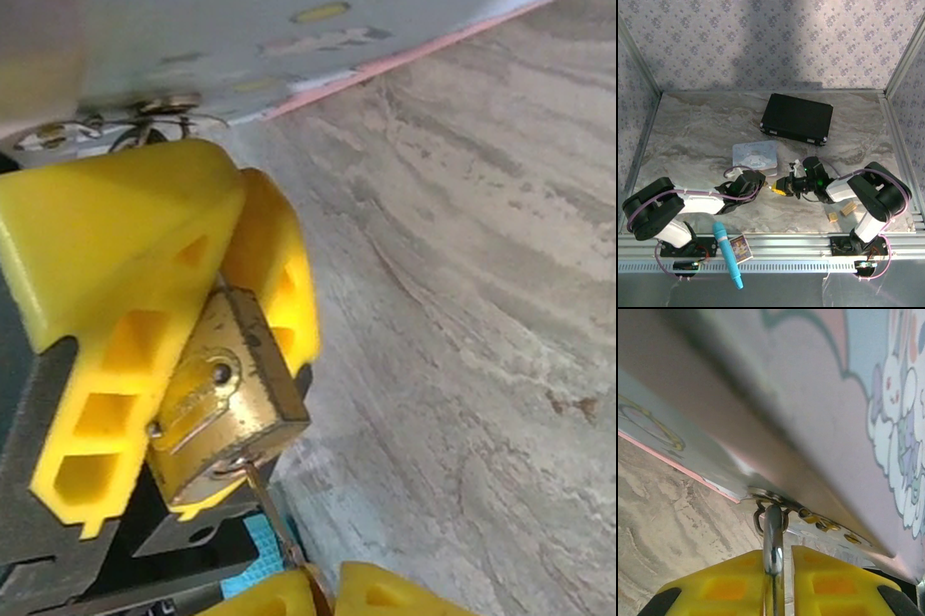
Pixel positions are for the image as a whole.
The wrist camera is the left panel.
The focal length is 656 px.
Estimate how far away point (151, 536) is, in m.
0.126
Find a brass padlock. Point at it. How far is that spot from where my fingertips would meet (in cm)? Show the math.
Where the fingertips would meet: pixel (322, 604), depth ≈ 9.3 cm
Brass padlock: pixel (222, 408), depth ≈ 10.3 cm
Forward = object depth - fingertip depth = 10.3 - 9.3 = 1.0 cm
Right of the fingertips ≈ -1.6 cm
Down from the fingertips ≈ -2.7 cm
Straight-line distance = sqrt(forward^2 + right^2 + down^2) = sqrt(1.0^2 + (-1.6)^2 + (-2.7)^2) = 3.3 cm
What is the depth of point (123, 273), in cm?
9.2
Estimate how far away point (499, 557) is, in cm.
14.5
